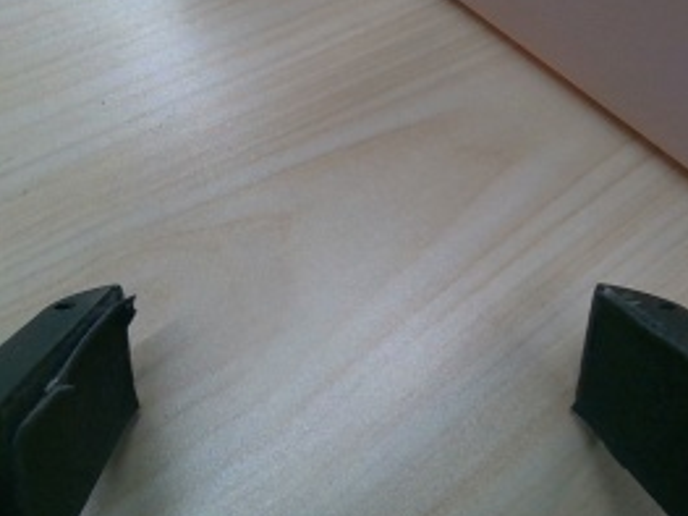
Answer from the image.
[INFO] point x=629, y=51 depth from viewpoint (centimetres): 12.8
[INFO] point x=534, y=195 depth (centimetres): 13.0
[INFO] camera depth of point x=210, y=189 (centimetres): 12.5
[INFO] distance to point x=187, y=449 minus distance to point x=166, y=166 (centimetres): -3.1
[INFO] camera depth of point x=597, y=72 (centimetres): 13.7
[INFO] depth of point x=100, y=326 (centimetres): 7.8
